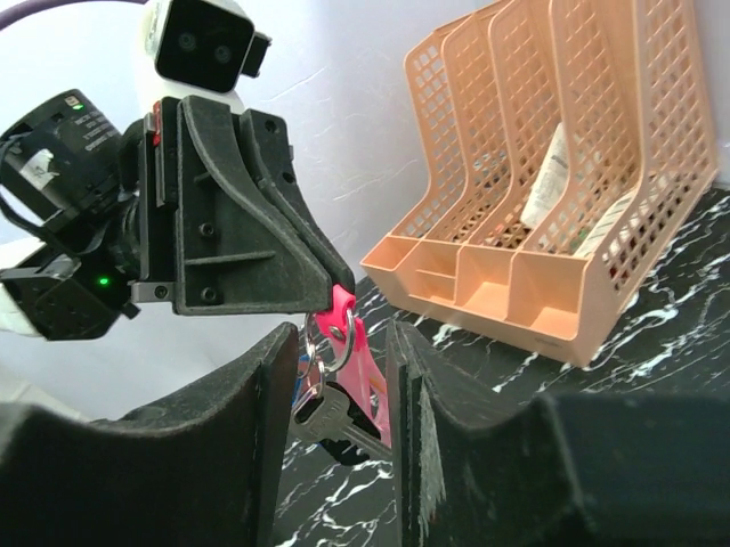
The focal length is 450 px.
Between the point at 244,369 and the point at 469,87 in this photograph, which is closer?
the point at 244,369

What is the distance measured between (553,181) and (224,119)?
0.47 meters

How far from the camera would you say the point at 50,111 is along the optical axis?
0.24m

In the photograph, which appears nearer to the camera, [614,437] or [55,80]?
[614,437]

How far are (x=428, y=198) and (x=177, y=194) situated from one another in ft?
1.77

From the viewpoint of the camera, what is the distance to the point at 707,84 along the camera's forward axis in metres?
0.48

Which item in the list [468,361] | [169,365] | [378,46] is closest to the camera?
[468,361]

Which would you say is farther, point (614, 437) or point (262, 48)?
point (262, 48)

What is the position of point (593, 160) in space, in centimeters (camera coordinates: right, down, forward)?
(26.9, -13.9, 52.6)

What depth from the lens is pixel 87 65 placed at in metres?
0.60

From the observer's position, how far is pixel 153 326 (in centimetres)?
77.1

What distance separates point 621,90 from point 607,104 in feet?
0.10

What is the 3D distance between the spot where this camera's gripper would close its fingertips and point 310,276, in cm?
2.6

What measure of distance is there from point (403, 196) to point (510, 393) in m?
0.45

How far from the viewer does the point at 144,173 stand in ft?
0.68

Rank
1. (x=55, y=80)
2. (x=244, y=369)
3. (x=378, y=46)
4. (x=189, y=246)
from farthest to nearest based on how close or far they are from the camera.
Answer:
(x=378, y=46) → (x=55, y=80) → (x=189, y=246) → (x=244, y=369)

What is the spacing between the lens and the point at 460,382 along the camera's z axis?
90 millimetres

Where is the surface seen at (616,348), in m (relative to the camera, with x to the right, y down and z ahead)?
(0.242, 0.068, 0.430)

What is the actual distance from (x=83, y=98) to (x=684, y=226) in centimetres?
57.1

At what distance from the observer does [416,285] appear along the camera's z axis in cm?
61.0

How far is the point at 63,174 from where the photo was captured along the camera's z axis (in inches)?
9.57

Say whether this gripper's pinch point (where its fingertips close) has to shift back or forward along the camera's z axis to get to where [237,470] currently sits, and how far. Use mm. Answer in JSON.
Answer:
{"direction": "back", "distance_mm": 73}

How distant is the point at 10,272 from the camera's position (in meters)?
0.29

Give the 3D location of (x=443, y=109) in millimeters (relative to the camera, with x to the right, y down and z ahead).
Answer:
(119, -257, 686)

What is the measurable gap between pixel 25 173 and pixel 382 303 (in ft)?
1.73

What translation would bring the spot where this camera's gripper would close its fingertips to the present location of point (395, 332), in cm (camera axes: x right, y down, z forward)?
(1.7, -0.1, -1.9)

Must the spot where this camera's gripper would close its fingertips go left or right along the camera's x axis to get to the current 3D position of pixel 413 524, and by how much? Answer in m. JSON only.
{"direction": "right", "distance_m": 0.018}
